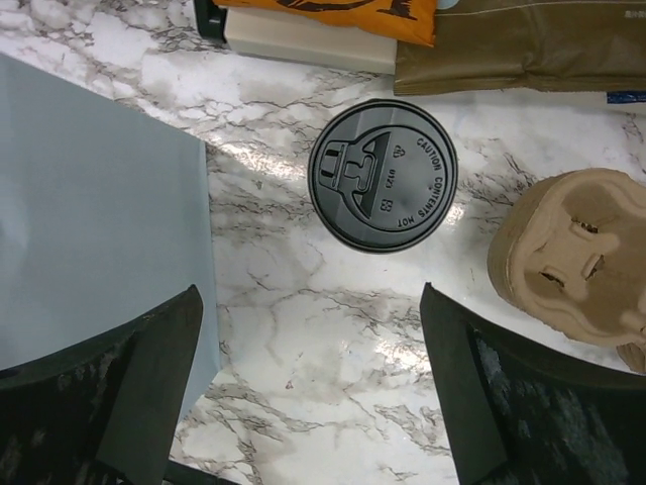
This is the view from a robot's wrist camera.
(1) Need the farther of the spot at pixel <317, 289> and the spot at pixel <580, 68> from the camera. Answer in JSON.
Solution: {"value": "spot at pixel <317, 289>"}
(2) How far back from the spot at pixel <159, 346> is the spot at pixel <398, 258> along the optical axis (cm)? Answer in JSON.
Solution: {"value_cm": 23.7}
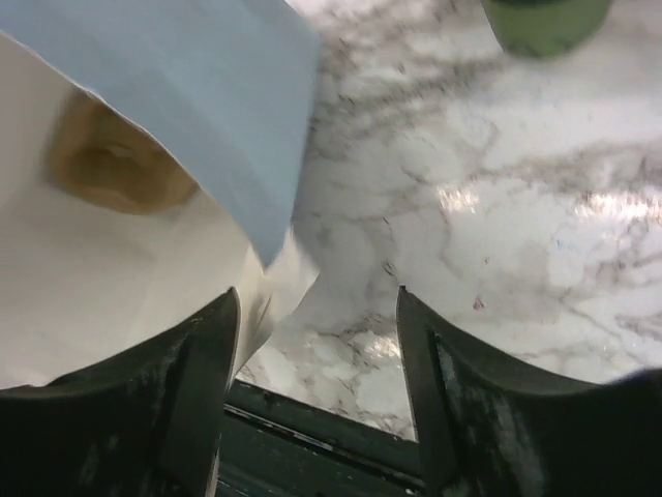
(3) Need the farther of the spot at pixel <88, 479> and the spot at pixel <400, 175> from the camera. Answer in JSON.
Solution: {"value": "spot at pixel <400, 175>"}
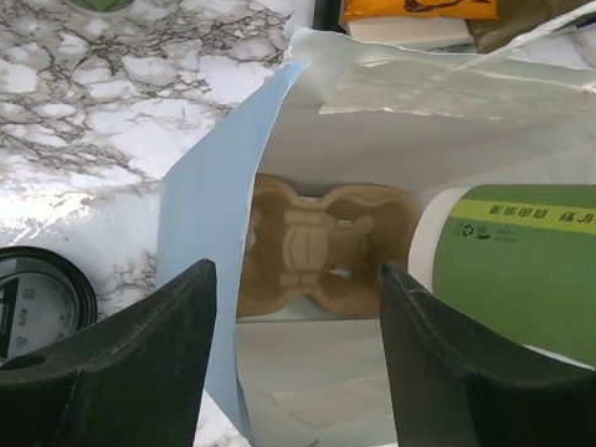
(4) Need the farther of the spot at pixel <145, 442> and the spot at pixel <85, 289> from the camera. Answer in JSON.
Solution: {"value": "spot at pixel <85, 289>"}
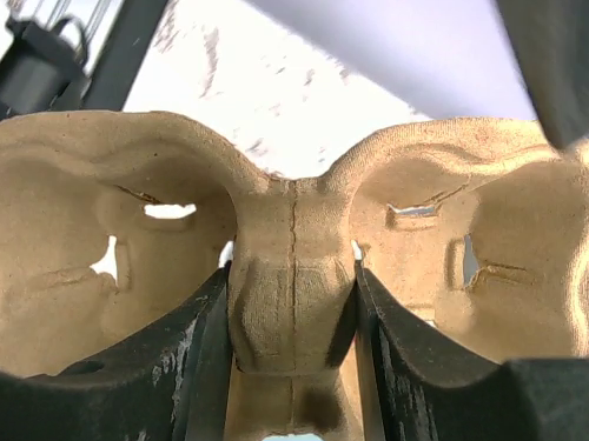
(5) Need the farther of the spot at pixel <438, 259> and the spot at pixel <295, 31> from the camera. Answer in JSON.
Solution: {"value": "spot at pixel <295, 31>"}
